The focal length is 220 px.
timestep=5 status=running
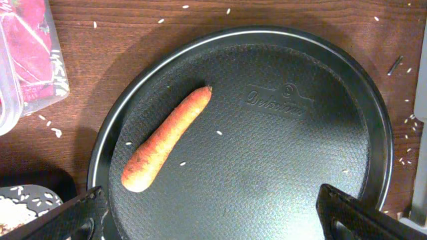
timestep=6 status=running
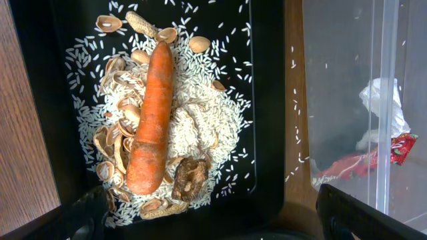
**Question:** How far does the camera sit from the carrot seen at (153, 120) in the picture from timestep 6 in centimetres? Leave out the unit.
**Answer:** 17.7

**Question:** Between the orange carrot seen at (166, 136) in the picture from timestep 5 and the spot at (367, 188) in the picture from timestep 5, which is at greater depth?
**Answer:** spot at (367, 188) in the picture from timestep 5

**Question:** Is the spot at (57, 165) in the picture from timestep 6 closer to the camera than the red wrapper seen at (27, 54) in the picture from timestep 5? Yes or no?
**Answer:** Yes.

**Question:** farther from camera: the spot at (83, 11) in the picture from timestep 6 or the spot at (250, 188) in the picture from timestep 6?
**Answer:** spot at (250, 188) in the picture from timestep 6

